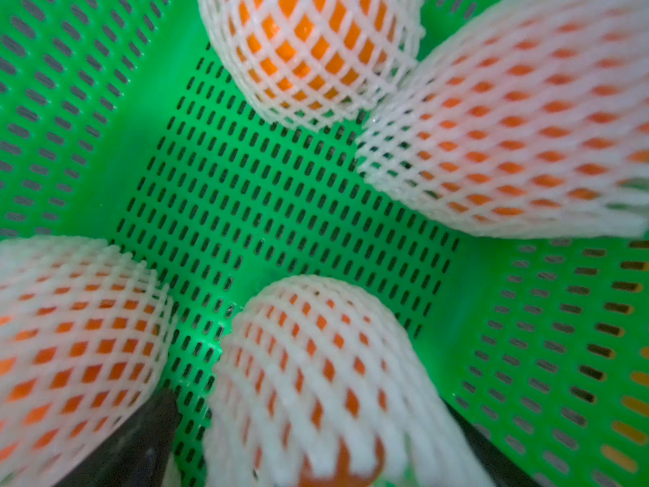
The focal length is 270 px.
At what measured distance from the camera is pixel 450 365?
0.143 meters

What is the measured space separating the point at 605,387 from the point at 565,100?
0.087 m

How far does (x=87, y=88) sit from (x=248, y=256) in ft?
0.329

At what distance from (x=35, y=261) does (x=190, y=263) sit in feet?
0.194

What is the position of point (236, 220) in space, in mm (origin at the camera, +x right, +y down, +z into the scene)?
(-47, -11, 140)

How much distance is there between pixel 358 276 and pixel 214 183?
89mm

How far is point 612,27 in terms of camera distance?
0.078 meters

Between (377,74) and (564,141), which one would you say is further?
(377,74)

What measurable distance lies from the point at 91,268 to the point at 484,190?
15.5 centimetres

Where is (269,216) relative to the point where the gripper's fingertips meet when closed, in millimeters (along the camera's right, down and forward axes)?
(-21, -65, 47)

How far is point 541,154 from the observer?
0.090 metres

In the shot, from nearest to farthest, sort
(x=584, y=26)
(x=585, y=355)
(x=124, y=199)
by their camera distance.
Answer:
(x=584, y=26) → (x=585, y=355) → (x=124, y=199)

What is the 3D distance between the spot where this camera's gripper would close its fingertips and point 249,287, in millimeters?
63

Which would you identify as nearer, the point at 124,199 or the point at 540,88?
the point at 540,88

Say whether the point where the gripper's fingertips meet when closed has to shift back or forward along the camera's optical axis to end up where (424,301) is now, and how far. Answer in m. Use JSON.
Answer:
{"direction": "forward", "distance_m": 0.052}

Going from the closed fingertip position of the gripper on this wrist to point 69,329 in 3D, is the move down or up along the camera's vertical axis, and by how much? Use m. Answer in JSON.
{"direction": "up", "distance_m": 0.023}

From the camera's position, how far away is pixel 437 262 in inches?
5.82

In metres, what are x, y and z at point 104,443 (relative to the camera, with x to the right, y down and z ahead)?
(-0.053, 0.045, 0.060)

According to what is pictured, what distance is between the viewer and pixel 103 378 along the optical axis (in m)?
0.094

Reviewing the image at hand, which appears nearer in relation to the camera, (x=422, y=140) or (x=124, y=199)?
(x=422, y=140)

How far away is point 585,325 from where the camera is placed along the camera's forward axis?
109 millimetres

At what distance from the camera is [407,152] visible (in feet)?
0.369

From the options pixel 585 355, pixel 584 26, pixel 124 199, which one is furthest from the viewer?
pixel 124 199

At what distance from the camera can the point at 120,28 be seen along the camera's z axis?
11.6 centimetres

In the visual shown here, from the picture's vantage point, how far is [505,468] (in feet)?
0.220

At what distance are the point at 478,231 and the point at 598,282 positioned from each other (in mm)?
42

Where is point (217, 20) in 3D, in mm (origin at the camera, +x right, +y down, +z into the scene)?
(-42, -82, 104)
